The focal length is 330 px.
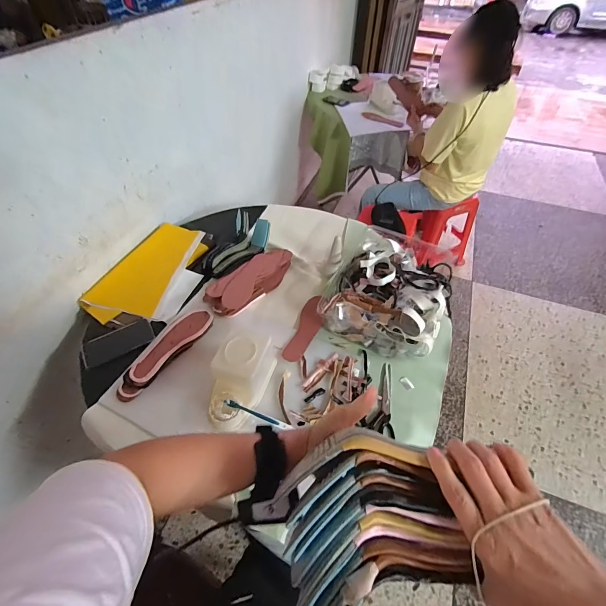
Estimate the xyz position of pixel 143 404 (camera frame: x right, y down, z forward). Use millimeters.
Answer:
(-348, 221, 714)

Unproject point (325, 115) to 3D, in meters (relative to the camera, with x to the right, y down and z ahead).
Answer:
(0.123, -1.034, 1.805)

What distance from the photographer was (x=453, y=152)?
1.411 m

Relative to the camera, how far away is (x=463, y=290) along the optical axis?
1862 millimetres

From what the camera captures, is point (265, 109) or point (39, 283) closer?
point (39, 283)

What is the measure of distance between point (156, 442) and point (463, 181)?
161.7 cm

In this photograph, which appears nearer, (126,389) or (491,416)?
(126,389)

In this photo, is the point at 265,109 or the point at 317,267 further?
the point at 265,109

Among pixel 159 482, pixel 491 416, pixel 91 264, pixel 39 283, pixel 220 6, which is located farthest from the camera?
pixel 491 416

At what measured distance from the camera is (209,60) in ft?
3.613

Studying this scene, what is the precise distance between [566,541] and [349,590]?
170 mm

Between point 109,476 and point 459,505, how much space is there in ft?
0.963

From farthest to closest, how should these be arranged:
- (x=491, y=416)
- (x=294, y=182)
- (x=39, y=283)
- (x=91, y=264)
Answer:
(x=294, y=182) → (x=491, y=416) → (x=91, y=264) → (x=39, y=283)

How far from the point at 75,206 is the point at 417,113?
1.507 metres

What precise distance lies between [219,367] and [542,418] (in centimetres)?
146.3

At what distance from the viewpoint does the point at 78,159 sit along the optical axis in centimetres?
77.2

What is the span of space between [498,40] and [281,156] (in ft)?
3.707

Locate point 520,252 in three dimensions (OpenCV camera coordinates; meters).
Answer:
(1.349, -0.310, 2.033)

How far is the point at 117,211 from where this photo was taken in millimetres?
924

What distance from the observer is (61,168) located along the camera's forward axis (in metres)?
0.738

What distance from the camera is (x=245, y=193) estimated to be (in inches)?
62.67

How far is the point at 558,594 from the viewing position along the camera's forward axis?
0.758ft

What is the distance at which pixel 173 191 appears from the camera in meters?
1.108
